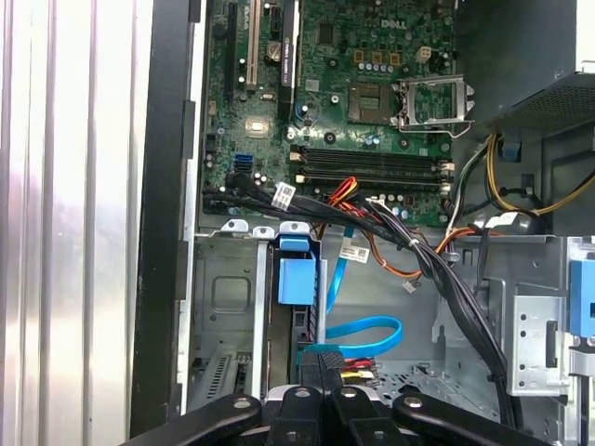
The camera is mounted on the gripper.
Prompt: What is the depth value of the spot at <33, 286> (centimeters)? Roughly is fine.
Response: The camera is 35 cm from the spot at <33, 286>.

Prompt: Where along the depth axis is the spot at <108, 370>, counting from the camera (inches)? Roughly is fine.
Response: About 14 in.

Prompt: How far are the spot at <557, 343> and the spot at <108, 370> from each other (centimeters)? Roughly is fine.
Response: Roughly 38 cm.

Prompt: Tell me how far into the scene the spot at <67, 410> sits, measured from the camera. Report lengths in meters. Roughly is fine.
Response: The camera is 0.35 m from the spot at <67, 410>.

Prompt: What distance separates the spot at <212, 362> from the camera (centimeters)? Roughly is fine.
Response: The spot at <212, 362> sits about 33 cm away.

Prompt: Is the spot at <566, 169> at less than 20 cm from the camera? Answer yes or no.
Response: No

